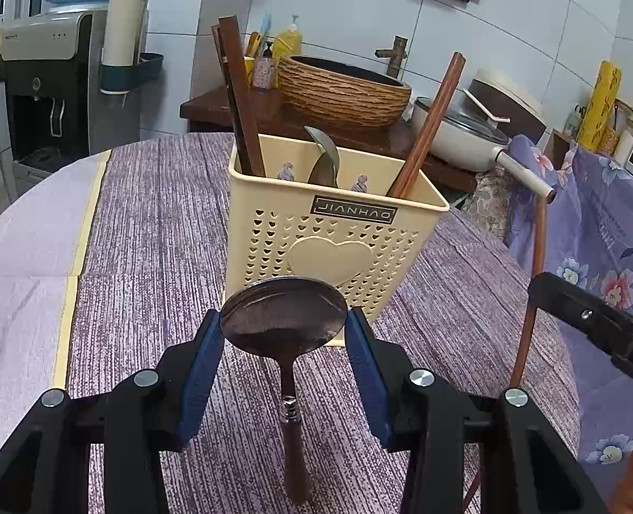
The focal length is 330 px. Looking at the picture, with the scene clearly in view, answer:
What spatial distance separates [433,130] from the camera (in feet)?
0.761

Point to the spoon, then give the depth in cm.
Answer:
(284, 317), 10.8 cm

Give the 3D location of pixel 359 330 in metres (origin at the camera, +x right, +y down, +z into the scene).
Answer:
(0.014, 0.024, 0.106)

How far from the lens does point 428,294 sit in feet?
1.230

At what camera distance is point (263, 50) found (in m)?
0.960

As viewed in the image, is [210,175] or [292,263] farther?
[210,175]

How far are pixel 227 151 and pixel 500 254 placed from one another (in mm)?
504

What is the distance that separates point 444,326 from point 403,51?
936 millimetres

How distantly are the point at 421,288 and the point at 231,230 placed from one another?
0.260 meters

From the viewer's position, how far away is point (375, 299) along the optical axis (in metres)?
0.255

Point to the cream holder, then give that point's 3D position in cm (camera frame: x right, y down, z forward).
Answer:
(338,221), at (1.3, -2.1, 19.6)

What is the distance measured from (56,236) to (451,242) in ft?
1.768

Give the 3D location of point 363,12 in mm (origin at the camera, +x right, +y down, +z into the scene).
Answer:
(182, -825, 892)

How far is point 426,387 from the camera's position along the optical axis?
0.076 meters

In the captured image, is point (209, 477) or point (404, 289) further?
point (404, 289)

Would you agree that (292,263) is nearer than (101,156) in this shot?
Yes

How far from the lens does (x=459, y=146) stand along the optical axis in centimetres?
71.3

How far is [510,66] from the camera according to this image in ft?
3.025

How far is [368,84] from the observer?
690 mm
